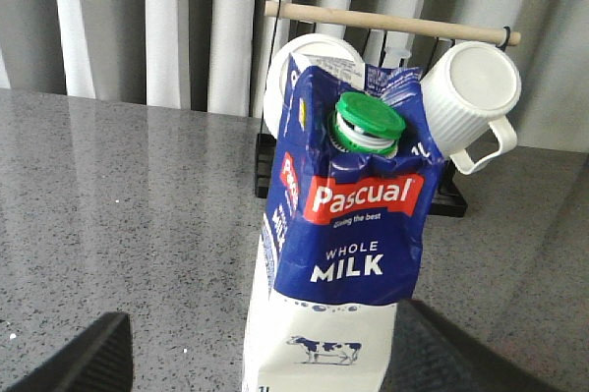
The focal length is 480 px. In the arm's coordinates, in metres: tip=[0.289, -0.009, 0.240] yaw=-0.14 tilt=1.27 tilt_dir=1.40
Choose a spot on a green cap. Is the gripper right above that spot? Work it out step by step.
Green cap: pixel (363, 110)
Going straight down, the gripper lands: below the image
Offset right in the image: about 0.035 m
Offset up in the image: about 0.111 m
Image right, in the arm's axes = (cos(yaw), sin(yaw)) = (cos(-0.14), sin(-0.14)) = (0.990, -0.140)
Image up, in the arm's axes = (-sin(yaw), cos(yaw)) = (0.140, 0.990)
Move = offset right * image right + offset up * image up = 0.035 * (0.990, -0.140) + 0.111 * (0.140, 0.990) = (0.050, 0.105) m
Target = tip + move = (0.289, -0.009) + (0.050, 0.105) = (0.339, 0.096) m
Length of the move = sqrt(0.050^2 + 0.105^2) = 0.116 m
Lined up (within 0.02 m)? 0.116 >= 0.02, so no
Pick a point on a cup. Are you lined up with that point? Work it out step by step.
Cup: pixel (472, 87)
Going straight down, the gripper lands: below the image
Offset right in the image: about 0.178 m
Offset up in the image: about 0.326 m
Image right, in the arm's axes = (cos(yaw), sin(yaw)) = (cos(-0.14), sin(-0.14)) = (0.990, -0.140)
Image up, in the arm's axes = (-sin(yaw), cos(yaw)) = (0.140, 0.990)
Move = offset right * image right + offset up * image up = 0.178 * (0.990, -0.140) + 0.326 * (0.140, 0.990) = (0.222, 0.298) m
Target = tip + move = (0.289, -0.009) + (0.222, 0.298) = (0.511, 0.289) m
Length of the move = sqrt(0.222^2 + 0.298^2) = 0.372 m
Lined up (within 0.02 m)? 0.372 >= 0.02, so no
